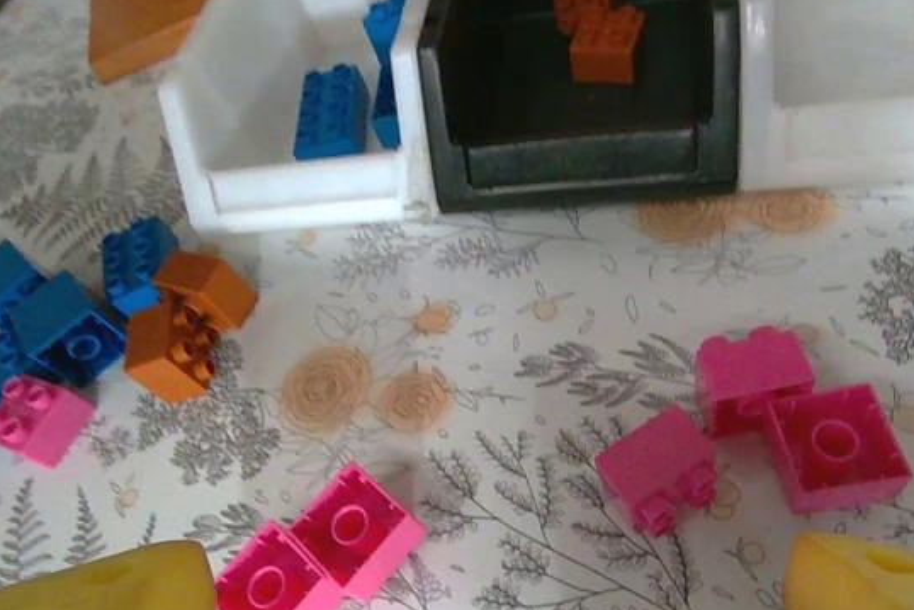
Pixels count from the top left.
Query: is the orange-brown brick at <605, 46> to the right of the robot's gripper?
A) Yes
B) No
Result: A) Yes
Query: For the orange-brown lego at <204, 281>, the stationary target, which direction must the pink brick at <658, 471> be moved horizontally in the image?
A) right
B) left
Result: B) left
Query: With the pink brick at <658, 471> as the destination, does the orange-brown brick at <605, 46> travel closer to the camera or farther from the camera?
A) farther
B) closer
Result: B) closer
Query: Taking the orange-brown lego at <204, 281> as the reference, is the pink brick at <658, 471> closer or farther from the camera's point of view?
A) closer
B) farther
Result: A) closer
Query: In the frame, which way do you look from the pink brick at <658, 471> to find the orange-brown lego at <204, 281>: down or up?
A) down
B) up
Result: B) up
